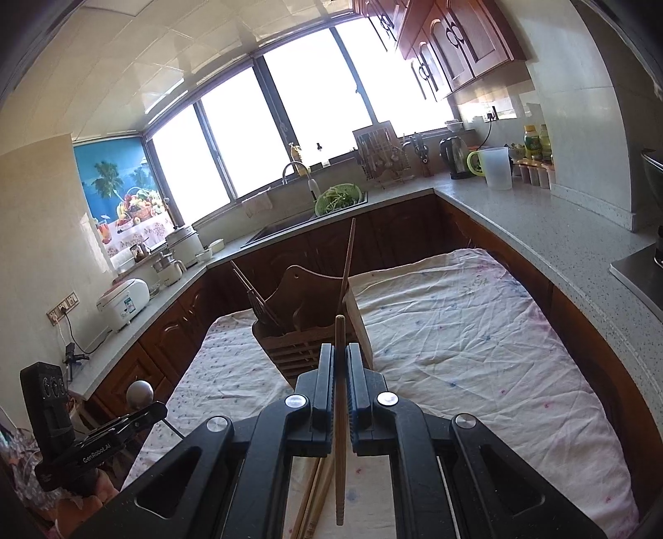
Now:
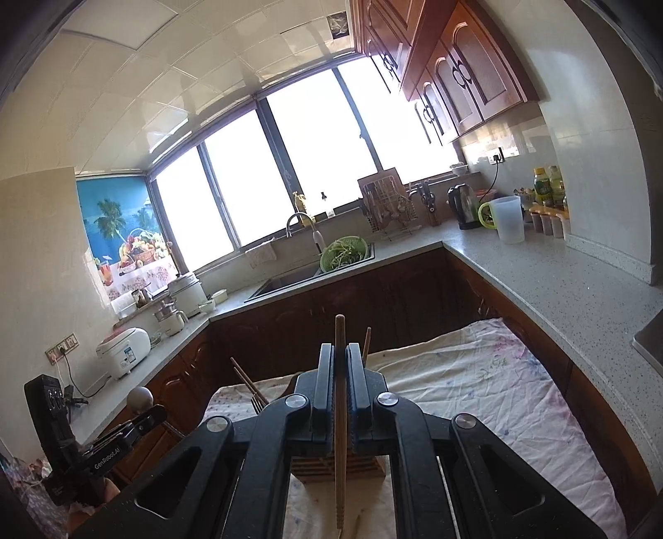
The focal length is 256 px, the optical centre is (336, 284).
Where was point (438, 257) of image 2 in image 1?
[428, 202]
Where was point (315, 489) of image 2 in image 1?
hidden
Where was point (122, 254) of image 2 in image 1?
[120, 212]
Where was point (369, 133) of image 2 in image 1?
[365, 88]
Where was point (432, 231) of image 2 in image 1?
[424, 181]
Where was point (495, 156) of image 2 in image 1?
[489, 115]
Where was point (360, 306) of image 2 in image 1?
[353, 248]
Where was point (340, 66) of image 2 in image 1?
[338, 26]
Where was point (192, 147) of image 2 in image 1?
[189, 105]
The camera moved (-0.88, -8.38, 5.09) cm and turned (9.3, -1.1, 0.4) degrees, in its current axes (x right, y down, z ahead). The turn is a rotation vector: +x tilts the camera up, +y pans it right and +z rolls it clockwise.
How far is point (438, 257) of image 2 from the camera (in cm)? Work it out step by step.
In image 1: (428, 202)
Lens distortion: too large to triangulate
Estimated depth ≈ 115.9 cm
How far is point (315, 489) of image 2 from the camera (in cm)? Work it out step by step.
In image 1: hidden, so can't triangulate
Estimated depth ≈ 30.5 cm
